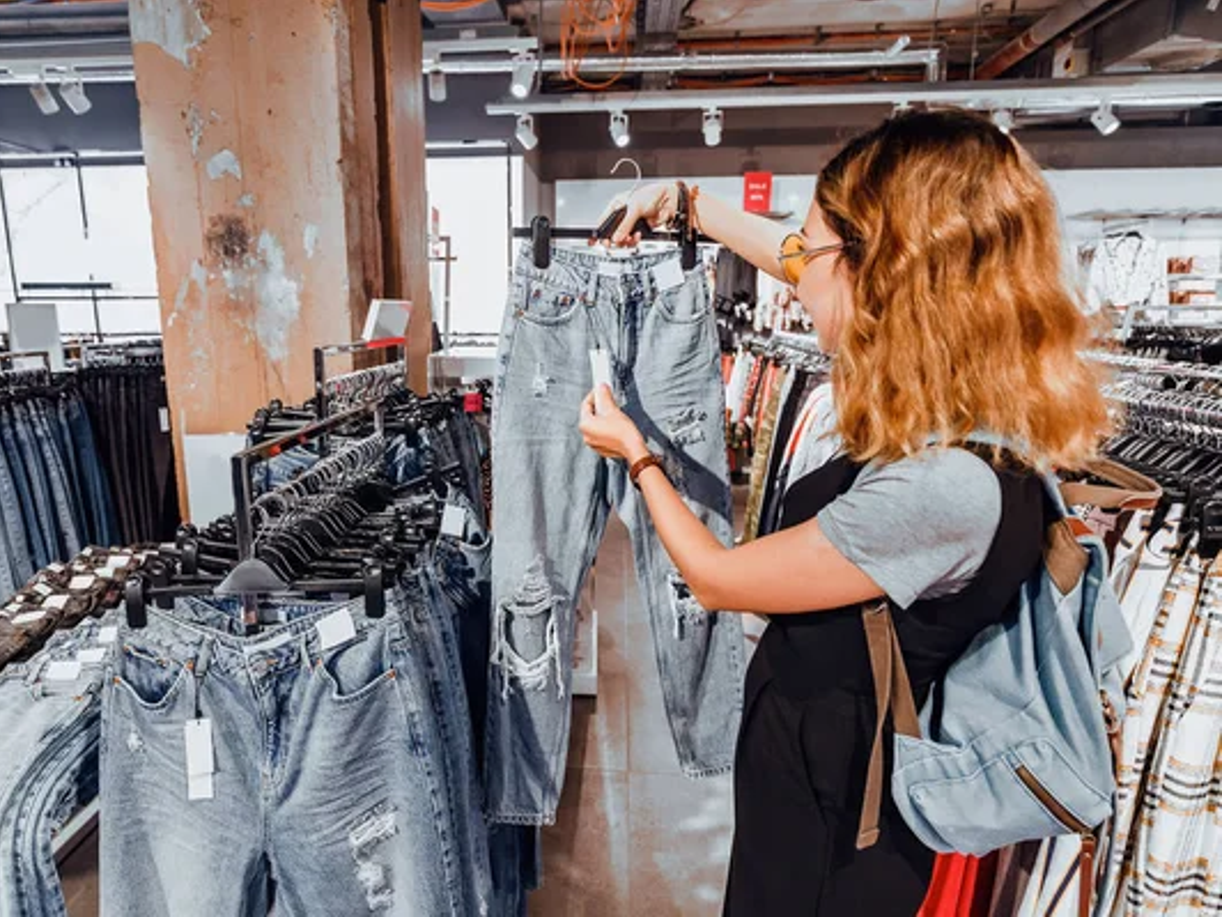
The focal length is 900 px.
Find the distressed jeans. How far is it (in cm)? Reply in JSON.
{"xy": [582, 497], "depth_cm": 151.2}
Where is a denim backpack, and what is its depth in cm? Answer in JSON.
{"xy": [1016, 699], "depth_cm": 99.5}
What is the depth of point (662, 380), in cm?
146.8
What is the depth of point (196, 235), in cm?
199.1
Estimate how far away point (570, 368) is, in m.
1.48
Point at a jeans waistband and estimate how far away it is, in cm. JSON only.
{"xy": [274, 644], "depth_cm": 109.4}
